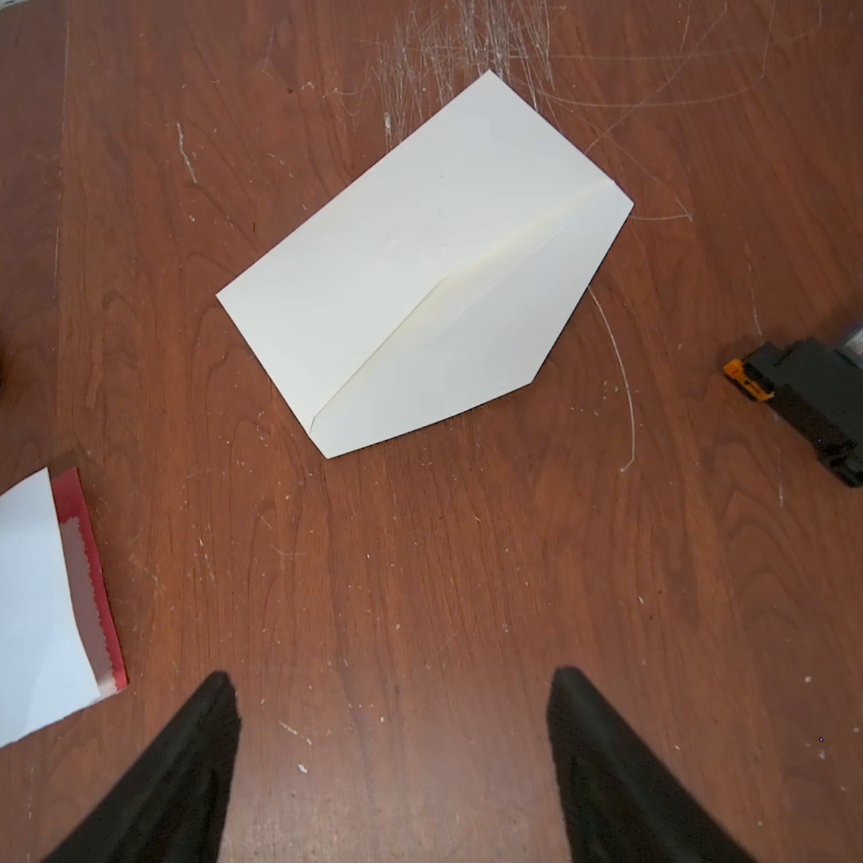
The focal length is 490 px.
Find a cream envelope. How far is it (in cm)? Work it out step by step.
Pixel: (426, 275)
Edges: (289, 407), (589, 160)
Apparent span = sqrt((589 - 289)**2 + (407 - 160)**2) = 389 px
Physical span ~ 22.1 cm
Depth = focal length * physical span / apparent span = 490 * 22.1 / 389 = 27.8 cm
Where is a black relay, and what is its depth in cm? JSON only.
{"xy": [828, 404], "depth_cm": 21.5}
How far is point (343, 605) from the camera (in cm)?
25.6
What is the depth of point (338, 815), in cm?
23.6
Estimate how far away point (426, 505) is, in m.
0.260
